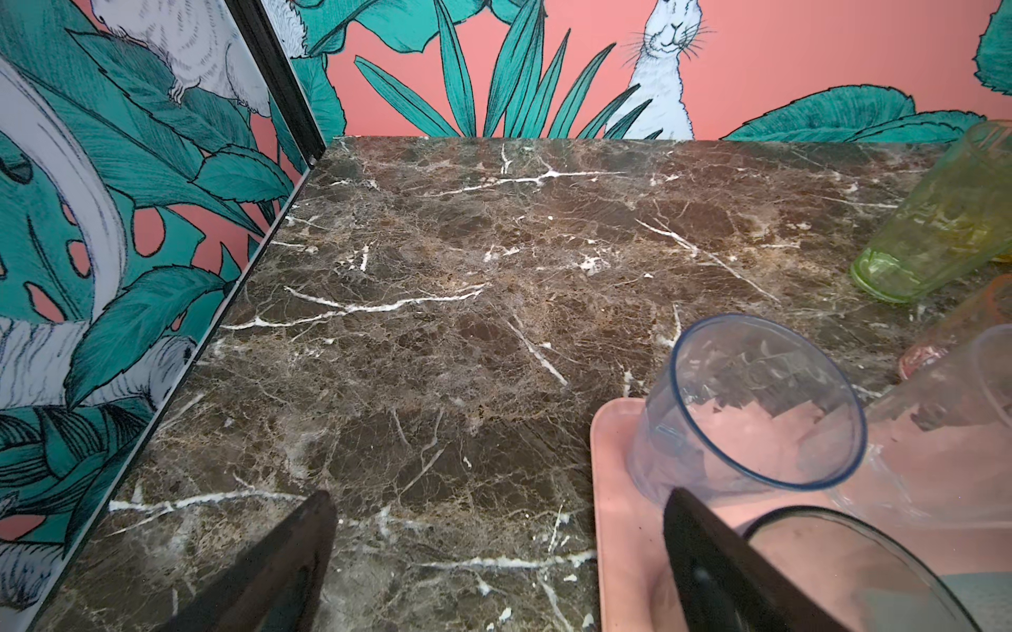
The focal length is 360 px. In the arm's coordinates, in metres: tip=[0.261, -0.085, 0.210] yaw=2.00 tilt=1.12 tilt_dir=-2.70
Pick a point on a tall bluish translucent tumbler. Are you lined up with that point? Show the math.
Tall bluish translucent tumbler: pixel (781, 422)
Spot straight below the gripper: (497, 564)
Gap right in the picture: about 0.163 m
Gap up in the picture: about 0.055 m
Picture right, in the arm's axes = (cos(yaw), sin(yaw)) = (cos(2.00), sin(2.00)) = (-0.416, 0.909)
Picture up, in the arm's axes = (-sin(yaw), cos(yaw)) = (-0.909, -0.416)
Move = gap right * picture right + gap up * picture up = 0.163 * (-0.416, 0.909) + 0.055 * (-0.909, -0.416) = (-0.118, 0.125) m
Target = tip + move = (0.261, -0.085) + (-0.118, 0.125) = (0.143, 0.040) m
Length of the move = sqrt((-0.118)^2 + 0.125^2) = 0.172 m
Lined up (within 0.02 m)? 0.172 >= 0.02, so no
